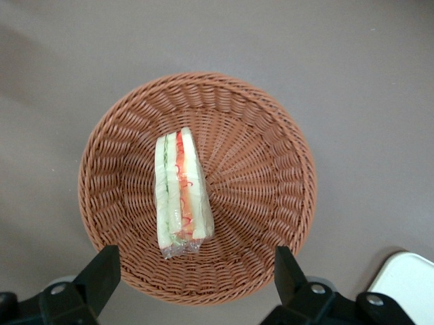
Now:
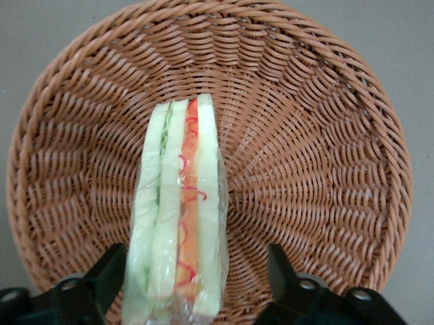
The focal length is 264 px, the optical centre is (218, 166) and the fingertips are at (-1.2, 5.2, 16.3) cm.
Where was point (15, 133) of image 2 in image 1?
[80, 167]
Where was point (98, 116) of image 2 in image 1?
[123, 150]
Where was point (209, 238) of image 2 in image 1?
[196, 203]
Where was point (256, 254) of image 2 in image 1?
[235, 222]
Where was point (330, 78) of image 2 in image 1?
[255, 108]
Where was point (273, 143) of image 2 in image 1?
[232, 149]
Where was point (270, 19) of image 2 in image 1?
[213, 83]
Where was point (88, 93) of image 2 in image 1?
[117, 138]
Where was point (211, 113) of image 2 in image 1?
[190, 138]
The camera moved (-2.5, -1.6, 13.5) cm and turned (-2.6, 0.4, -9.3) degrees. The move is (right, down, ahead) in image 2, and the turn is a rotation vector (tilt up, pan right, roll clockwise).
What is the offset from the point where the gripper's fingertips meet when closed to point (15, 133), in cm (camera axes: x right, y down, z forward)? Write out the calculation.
In image 1: (80, 167)
Lens distortion: small
With the camera's turn undone = (80, 167) rotated by (2.6, -0.4, 9.3) degrees = (80, 132)
Disparity in x = 80 - 15 = 65 px
Pixels from centre = 80 - 218 = -138 px
Depth = (focal length × move right - pixels from centre × move ahead) / disparity = (264 × (-2.5) - (-138) × 13.5) / 65 = (-660 - (-1863)) / 65 = 1203 / 65 = 18.5 cm
Right of the camera ≈ -14.4 cm
Down from the camera ≈ -2.3 cm
From the fingertips = (right, down, depth) - fingertips = (-14.4, -2.3, 18.5) - (-1.2, 5.2, 16.3) = (-13.2, -7.5, 2.2) cm
Is that point where the fingertips would close? no
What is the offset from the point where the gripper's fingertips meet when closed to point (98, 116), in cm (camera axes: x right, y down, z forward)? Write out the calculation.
In image 1: (123, 150)
Lens distortion: small
With the camera's turn undone = (123, 150) rotated by (2.6, -0.4, 9.3) degrees = (125, 122)
Disparity in x = 125 - 98 = 27 px
Pixels from centre = 125 - 218 = -93 px
Depth = (focal length × move right - pixels from centre × move ahead) / disparity = (264 × (-2.5) - (-93) × 13.5) / 27 = (-660 - (-1255.5)) / 27 = 595.5 / 27 = 22.1 cm
Right of the camera = (x - centre x) × depth / focal length = (98 - 218) × 22.1 / 264 = -10.0 cm
Down from the camera = (y - centre y) × depth / focal length = (116 - 166) × 22.1 / 264 = -4.2 cm
From the fingertips = (right, down, depth) - fingertips = (-10.0, -4.2, 22.1) - (-1.2, 5.2, 16.3) = (-8.8, -9.4, 5.8) cm
Is that point where the fingertips would close? no
